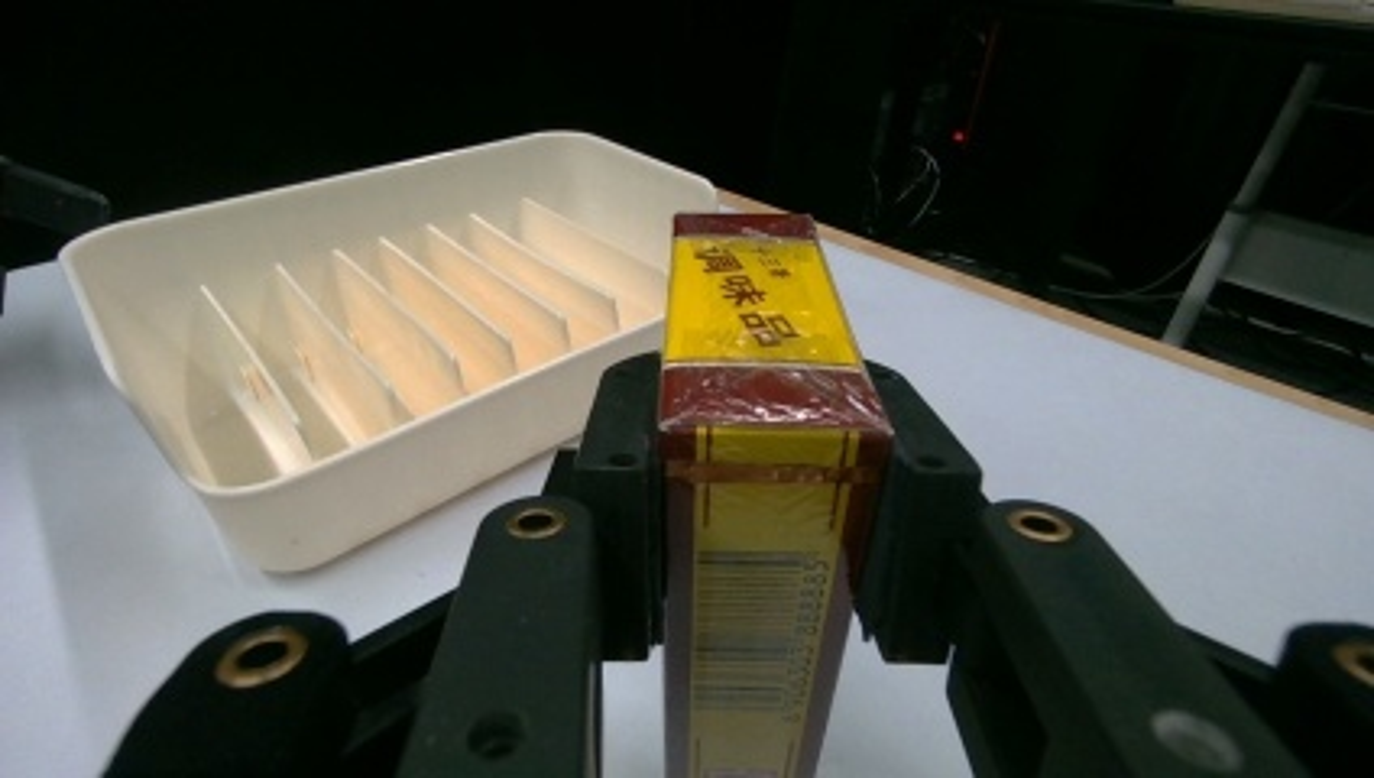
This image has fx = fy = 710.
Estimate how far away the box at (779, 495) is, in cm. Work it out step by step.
Actual size ~ 2.4 cm
Opposite edges: (669, 495), (876, 495)
Size in the image = 876 - 669 = 207 px
Distance = focal length * actual size / size in the image = 710 * 2.4 / 207 = 8.2 cm
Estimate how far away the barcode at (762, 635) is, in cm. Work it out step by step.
Actual size ~ 1.6 cm
Opposite edges: (695, 635), (818, 635)
Size in the image = 818 - 695 = 123 px
Distance = focal length * actual size / size in the image = 710 * 1.6 / 123 = 9.2 cm
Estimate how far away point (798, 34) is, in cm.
131.2
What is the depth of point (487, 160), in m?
0.36
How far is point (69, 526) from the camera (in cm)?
26.9
